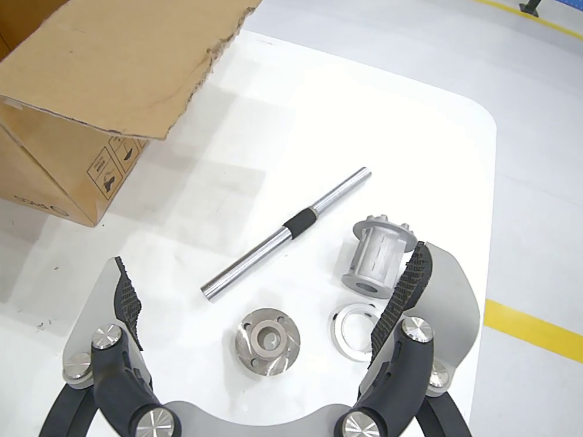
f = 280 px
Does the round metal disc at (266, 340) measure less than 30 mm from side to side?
No
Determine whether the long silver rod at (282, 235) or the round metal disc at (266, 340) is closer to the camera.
That would be the round metal disc.
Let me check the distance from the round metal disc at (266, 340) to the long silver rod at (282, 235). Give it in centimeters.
About 9.9 cm.
